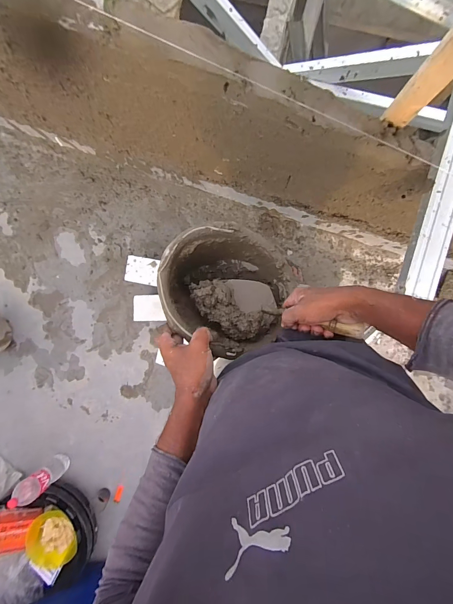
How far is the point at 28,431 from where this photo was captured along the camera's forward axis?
4.482 ft

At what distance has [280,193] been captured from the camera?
1.101 meters

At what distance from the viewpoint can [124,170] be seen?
129.4cm

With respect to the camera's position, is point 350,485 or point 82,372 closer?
point 350,485

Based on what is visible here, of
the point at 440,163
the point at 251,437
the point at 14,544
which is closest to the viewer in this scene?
the point at 251,437

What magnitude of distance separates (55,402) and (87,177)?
3.255ft

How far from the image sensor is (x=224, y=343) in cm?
52.3

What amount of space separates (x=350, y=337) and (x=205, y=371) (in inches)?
9.22

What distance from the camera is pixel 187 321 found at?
0.530m

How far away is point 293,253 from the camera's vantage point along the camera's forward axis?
132.2 centimetres

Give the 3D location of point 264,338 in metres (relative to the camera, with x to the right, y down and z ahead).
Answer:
(0.069, 0.065, 0.560)

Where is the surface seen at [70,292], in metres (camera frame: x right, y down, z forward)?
(-0.679, -0.040, 1.359)

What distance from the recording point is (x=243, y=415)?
1.070ft

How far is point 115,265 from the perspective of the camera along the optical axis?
1.344 metres

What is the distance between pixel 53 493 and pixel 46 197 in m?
1.249

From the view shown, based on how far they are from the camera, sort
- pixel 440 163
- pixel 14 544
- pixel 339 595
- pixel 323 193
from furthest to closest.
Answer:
pixel 14 544 > pixel 323 193 > pixel 440 163 > pixel 339 595

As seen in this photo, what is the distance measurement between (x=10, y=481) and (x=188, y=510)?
4.913 feet

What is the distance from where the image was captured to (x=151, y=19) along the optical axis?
1.981ft

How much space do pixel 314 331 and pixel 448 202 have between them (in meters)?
0.466

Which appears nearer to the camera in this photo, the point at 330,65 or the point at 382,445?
the point at 382,445

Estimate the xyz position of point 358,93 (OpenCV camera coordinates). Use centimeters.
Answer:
(46.2, -72.8, 109.0)

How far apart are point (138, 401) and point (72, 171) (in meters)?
1.026

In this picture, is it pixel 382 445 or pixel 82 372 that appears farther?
pixel 82 372
